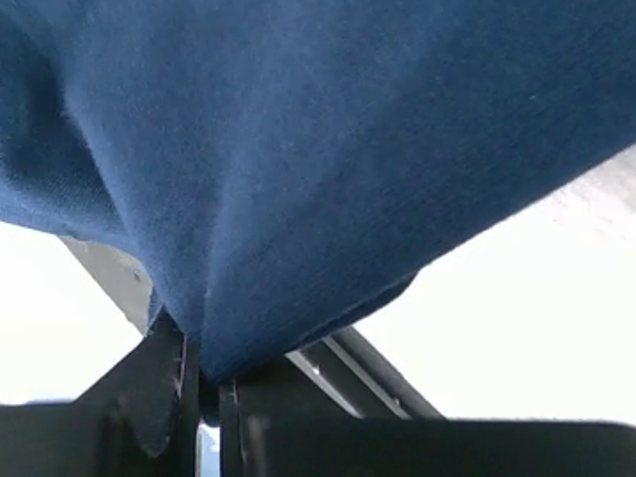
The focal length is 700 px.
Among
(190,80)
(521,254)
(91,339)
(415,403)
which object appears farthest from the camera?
(91,339)

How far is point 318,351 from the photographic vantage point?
0.273 metres

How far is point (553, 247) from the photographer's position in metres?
0.178

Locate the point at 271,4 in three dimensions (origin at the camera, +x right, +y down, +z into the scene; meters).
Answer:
(-0.009, -0.047, 0.137)

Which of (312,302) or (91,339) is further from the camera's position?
(91,339)

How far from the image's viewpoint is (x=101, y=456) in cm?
3.6

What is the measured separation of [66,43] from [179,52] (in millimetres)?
32

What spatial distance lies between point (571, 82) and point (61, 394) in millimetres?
553

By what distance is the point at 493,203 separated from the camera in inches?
4.85

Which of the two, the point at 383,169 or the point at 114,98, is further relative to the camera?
the point at 114,98

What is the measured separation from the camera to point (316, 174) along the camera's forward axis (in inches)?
4.79

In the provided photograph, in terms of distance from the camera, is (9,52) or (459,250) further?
(459,250)

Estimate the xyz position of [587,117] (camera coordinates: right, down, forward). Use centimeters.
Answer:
(4.4, -2.0, 12.1)

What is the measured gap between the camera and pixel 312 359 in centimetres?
27.8

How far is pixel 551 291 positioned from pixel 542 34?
0.086 meters

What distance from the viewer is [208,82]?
13.9cm

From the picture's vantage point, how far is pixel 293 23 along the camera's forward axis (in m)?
0.133

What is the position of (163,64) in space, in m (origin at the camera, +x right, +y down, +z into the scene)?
(-0.033, -0.037, 0.144)

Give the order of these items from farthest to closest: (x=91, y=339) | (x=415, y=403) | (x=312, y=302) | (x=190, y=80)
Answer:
(x=91, y=339), (x=415, y=403), (x=190, y=80), (x=312, y=302)

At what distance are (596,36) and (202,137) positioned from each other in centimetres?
7.1

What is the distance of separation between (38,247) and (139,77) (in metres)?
0.325

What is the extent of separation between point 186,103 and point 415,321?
11.7 centimetres

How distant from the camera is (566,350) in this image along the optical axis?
192 mm
